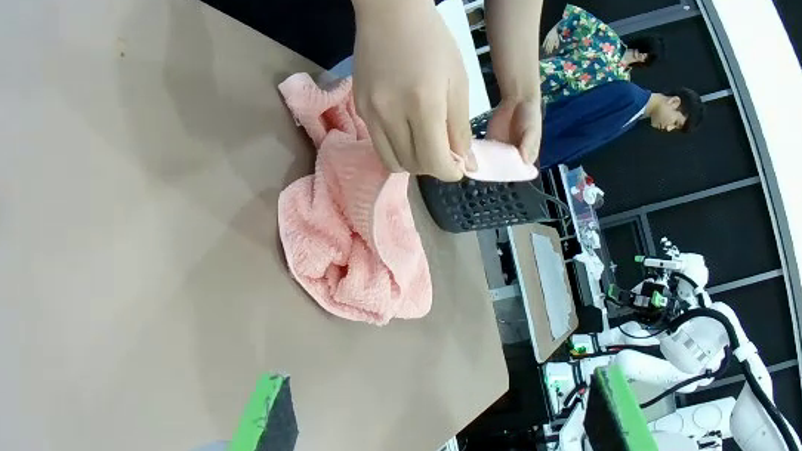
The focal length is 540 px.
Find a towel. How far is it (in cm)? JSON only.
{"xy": [360, 219], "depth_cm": 63.4}
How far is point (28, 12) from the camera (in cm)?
30.6
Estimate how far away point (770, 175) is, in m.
4.08
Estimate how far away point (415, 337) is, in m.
0.81
